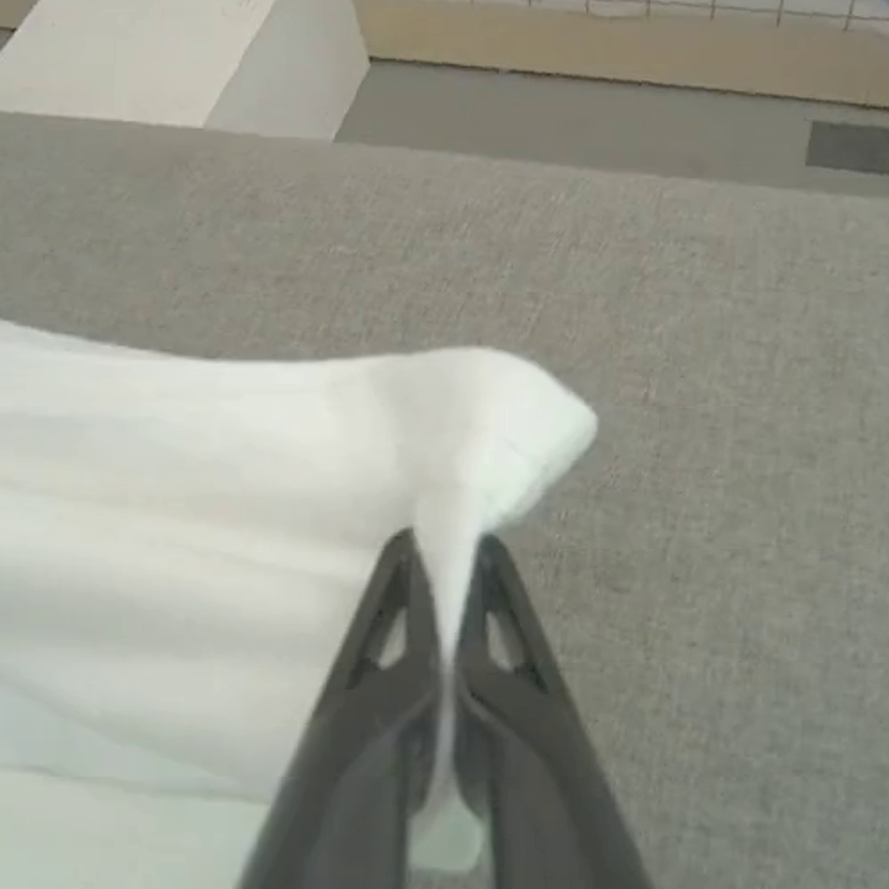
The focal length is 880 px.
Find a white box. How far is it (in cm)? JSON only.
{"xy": [187, 29], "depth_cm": 66.9}
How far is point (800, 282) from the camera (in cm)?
21.5
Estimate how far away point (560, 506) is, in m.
0.19
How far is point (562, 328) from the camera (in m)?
0.22
